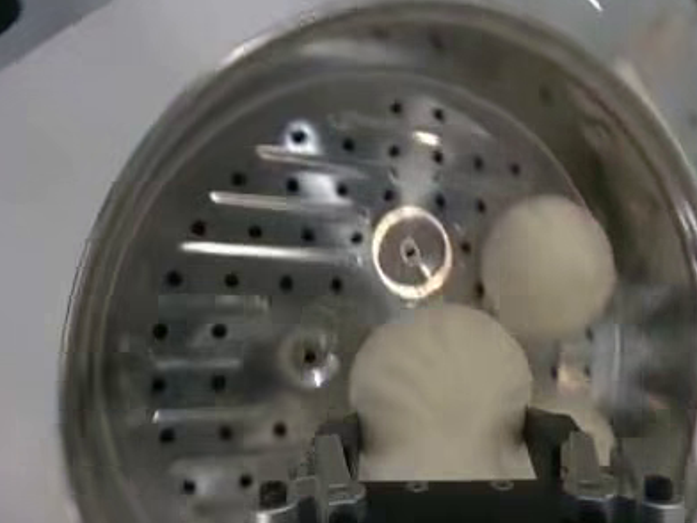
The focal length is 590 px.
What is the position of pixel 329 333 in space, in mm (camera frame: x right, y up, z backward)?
(-8, -35, -285)

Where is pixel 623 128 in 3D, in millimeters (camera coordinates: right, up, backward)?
(136, 66, -279)

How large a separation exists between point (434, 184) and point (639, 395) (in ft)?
0.560

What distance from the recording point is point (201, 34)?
42.9 centimetres

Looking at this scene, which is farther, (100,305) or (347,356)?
(347,356)

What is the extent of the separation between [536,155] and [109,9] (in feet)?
0.968

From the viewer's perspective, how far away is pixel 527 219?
0.944ft

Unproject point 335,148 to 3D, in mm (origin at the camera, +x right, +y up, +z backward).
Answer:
(-5, 55, -294)

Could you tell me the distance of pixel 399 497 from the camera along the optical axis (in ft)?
0.502

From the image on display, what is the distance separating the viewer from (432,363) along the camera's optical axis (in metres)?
0.219

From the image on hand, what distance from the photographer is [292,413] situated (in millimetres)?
277

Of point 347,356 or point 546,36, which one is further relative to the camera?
point 347,356

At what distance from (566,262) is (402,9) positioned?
0.137 meters

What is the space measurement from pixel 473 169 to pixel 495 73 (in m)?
0.052

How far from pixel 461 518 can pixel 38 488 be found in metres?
0.334

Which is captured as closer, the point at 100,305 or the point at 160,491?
the point at 100,305

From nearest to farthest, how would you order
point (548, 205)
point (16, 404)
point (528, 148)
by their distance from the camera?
point (548, 205), point (528, 148), point (16, 404)

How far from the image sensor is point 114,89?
0.410 meters

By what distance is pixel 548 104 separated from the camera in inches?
11.66

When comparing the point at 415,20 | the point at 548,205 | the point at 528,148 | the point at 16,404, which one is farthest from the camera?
the point at 16,404

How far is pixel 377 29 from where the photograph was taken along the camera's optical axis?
23.3 cm

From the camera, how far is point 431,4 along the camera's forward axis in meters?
0.230

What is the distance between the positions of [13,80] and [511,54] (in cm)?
31.0
